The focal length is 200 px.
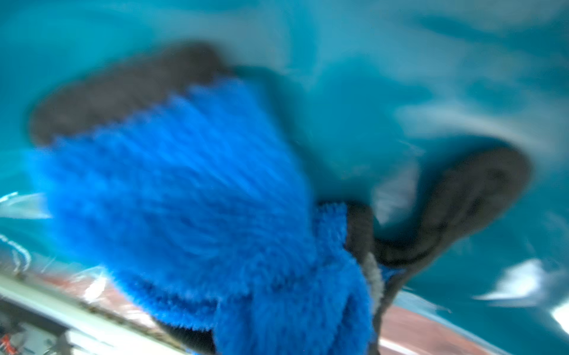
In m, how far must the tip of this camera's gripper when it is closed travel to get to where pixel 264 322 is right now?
0.043

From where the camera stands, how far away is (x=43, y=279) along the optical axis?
0.182 m

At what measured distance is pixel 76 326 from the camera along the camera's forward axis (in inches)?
7.98

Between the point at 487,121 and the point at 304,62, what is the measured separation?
47 millimetres

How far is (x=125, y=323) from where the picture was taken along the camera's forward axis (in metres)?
0.189

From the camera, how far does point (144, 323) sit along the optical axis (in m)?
0.180

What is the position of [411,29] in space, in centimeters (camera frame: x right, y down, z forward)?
(2.9, -3.0, 4.4)

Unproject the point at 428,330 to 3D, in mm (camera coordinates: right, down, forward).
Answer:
(87, 84, 116)

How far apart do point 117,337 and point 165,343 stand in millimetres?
52

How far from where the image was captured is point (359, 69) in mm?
46

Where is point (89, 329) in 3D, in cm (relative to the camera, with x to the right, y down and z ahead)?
(-19.2, 14.6, 20.1)

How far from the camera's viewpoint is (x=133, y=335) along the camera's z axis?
191 millimetres

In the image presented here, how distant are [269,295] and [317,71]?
0.057 metres

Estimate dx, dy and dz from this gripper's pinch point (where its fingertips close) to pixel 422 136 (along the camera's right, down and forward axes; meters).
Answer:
(0.036, -0.060, -0.044)

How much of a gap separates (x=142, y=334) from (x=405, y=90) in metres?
0.267

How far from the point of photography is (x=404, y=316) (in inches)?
4.58

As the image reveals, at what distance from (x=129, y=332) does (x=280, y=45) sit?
26.6 centimetres

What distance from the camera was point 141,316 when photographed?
175 mm

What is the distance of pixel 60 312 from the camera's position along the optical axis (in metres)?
0.197
